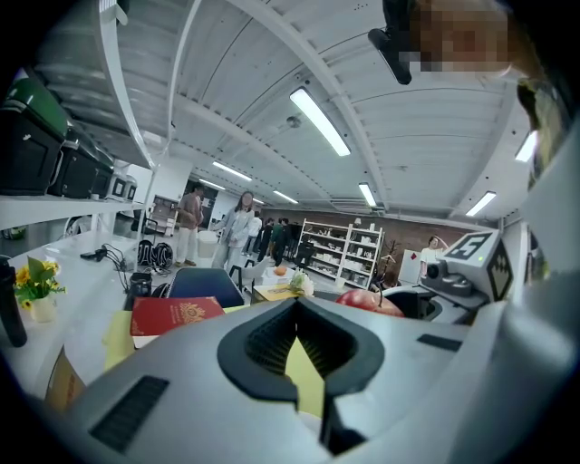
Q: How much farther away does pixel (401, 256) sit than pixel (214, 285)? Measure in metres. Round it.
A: 2.8 m.
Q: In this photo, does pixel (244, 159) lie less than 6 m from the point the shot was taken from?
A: Yes.
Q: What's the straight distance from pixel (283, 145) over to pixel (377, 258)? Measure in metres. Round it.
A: 4.1 m.
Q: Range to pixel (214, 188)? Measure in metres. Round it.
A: 5.0 m.
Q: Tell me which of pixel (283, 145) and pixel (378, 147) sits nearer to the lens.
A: Pixel (378, 147).
